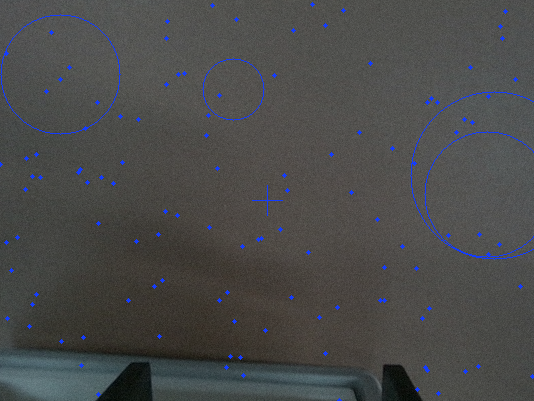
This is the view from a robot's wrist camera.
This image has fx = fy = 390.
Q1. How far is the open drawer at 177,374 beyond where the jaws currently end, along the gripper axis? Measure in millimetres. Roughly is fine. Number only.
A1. 105

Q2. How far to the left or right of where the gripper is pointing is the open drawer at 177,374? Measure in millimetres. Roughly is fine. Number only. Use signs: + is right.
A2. -69

